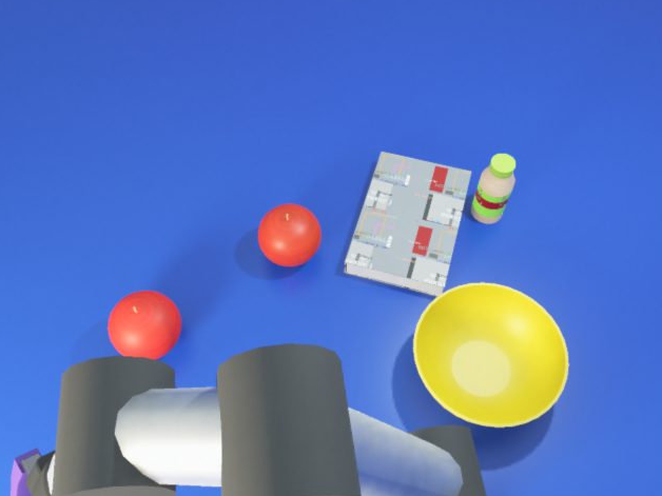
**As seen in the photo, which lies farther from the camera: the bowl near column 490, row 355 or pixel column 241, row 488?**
The bowl near column 490, row 355.

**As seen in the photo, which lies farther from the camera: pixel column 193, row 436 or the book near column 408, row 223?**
The book near column 408, row 223.

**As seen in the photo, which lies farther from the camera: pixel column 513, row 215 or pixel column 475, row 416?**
Pixel column 513, row 215.

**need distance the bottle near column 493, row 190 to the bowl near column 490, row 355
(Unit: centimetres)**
20.7 centimeters.

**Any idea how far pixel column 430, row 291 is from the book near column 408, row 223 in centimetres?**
9.4 centimeters.

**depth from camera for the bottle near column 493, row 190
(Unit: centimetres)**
81.7 centimeters.

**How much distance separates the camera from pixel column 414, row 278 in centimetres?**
80.5 centimeters.

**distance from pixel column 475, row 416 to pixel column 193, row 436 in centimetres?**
44.2 centimeters.

